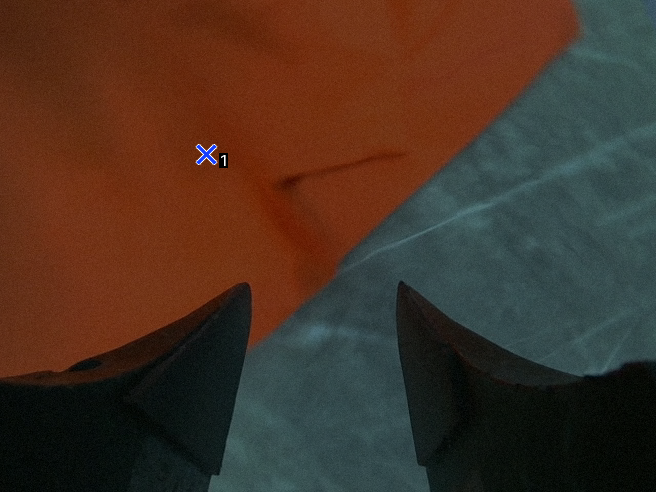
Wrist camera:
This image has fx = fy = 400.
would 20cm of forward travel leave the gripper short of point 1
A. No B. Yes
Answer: A
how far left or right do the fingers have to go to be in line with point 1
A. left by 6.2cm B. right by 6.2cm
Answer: A
